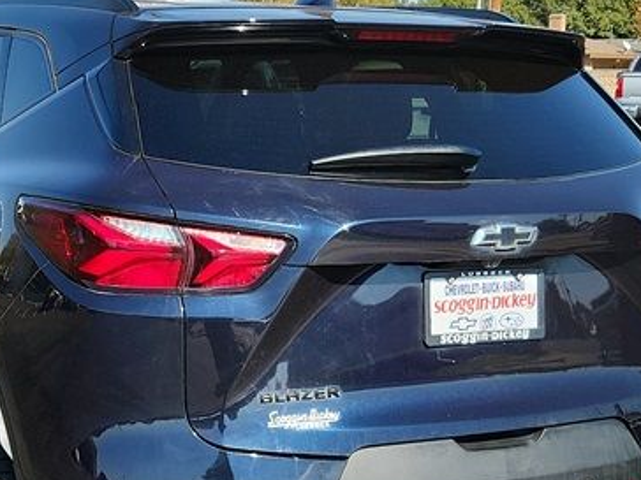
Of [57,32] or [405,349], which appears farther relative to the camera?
[57,32]

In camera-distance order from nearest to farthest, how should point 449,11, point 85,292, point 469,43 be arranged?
point 85,292
point 469,43
point 449,11

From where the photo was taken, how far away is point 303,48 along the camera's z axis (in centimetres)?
287

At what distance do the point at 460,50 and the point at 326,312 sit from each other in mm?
948

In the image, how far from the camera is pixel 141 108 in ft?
8.84

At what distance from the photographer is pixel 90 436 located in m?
2.45

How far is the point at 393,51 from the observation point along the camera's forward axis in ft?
9.72

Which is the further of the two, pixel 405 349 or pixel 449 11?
pixel 449 11

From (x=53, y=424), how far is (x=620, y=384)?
1.40m

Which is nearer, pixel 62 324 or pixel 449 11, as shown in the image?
pixel 62 324

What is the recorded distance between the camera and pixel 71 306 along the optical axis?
98.1 inches

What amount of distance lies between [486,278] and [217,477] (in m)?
0.79

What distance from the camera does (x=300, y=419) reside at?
246 cm

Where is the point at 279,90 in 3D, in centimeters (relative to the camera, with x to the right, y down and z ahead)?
(-10, -37, 279)

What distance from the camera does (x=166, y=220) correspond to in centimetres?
244

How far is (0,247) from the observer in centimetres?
279

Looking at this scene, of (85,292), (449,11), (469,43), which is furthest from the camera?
(449,11)

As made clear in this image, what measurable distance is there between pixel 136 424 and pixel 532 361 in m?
0.98

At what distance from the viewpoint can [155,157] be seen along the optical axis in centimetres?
257

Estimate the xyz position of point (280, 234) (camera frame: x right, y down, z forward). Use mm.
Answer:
(-88, -12, 2464)

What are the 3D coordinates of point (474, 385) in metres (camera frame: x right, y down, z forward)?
(0.36, 0.35, 2.64)

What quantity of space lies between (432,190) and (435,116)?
0.36 metres

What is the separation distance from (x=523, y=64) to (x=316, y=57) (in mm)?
691
